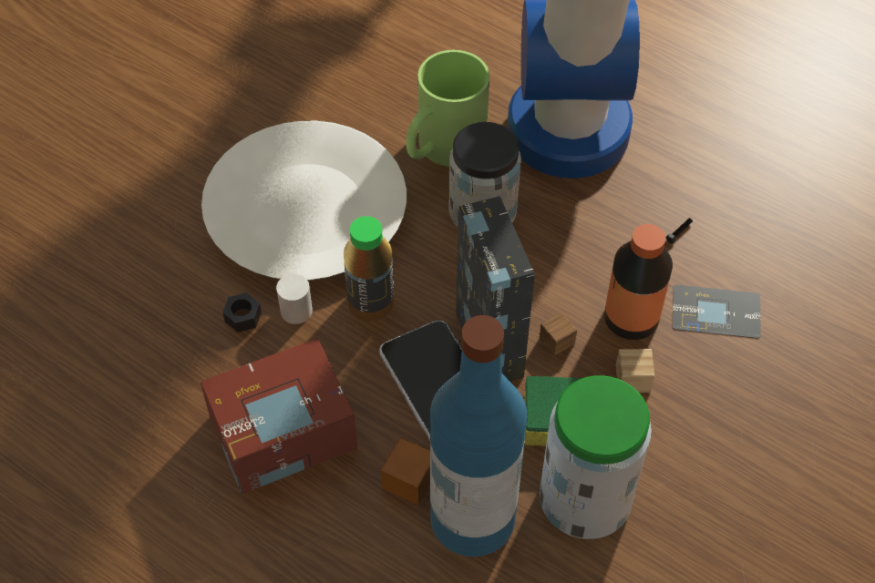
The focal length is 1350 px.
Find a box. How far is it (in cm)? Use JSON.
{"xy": [280, 414], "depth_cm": 119.2}
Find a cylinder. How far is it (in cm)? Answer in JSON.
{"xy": [294, 299], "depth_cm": 129.2}
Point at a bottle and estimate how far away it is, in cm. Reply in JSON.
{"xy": [368, 271], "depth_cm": 125.9}
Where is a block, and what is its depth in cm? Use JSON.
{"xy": [636, 368], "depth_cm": 126.0}
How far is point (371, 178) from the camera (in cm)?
141.9
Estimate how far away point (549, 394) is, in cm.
124.1
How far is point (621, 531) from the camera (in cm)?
119.8
